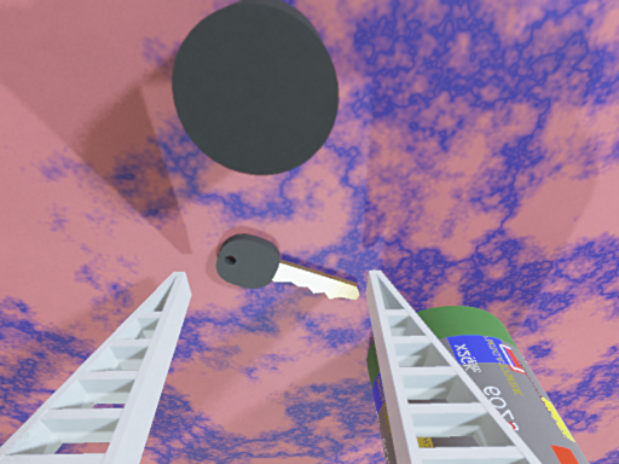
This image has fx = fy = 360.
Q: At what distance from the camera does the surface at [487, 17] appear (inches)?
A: About 3.4 in.
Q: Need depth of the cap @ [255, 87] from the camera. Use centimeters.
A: About 6.8 cm.
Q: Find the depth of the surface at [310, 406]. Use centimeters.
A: About 18.6 cm.
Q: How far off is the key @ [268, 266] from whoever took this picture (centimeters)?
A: About 12.5 cm.
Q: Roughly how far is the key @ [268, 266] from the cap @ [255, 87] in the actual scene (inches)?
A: About 2.7 in.
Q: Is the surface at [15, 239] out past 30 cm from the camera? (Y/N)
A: N.
